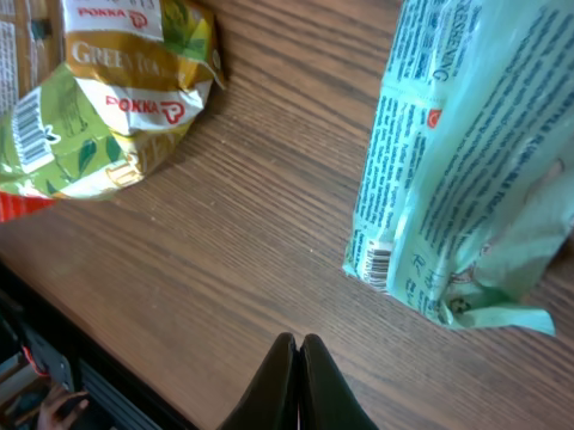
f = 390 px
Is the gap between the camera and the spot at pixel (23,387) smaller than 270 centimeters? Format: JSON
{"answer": true}
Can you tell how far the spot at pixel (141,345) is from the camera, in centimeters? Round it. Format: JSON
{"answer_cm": 34}
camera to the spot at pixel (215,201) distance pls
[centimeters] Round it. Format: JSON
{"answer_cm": 21}
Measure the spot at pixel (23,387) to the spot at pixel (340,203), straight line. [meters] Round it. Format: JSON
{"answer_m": 1.78}
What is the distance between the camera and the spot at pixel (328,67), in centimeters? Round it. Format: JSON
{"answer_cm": 14}
